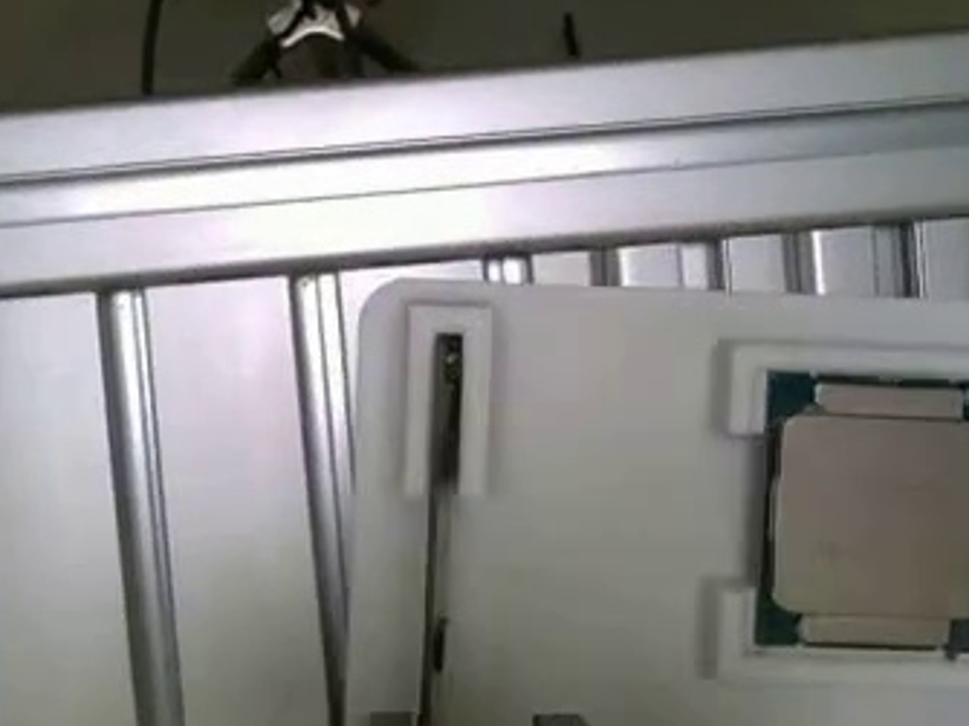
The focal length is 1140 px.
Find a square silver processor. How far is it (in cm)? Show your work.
Pixel: (886, 490)
Edges: (880, 643), (890, 388)
Apparent span = sqrt((890 - 880)^2 + (643 - 388)^2) = 255 px
Physical span: about 4.8 cm
Distance = focal length * physical span / apparent span = 1140 * 4.8 / 255 = 21.5 cm
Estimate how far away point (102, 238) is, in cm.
23.3
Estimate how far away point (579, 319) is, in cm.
22.7
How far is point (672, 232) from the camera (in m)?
0.233
